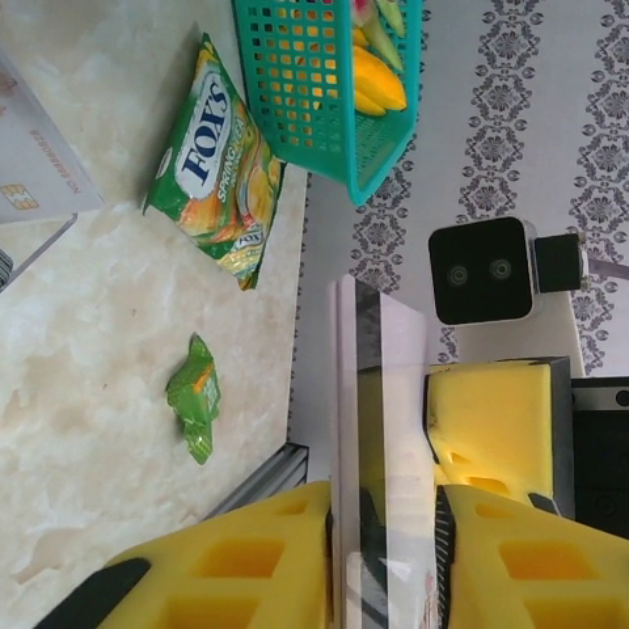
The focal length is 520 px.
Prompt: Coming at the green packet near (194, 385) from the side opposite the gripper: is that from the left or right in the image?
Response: left

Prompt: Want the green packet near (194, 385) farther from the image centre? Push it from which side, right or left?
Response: right

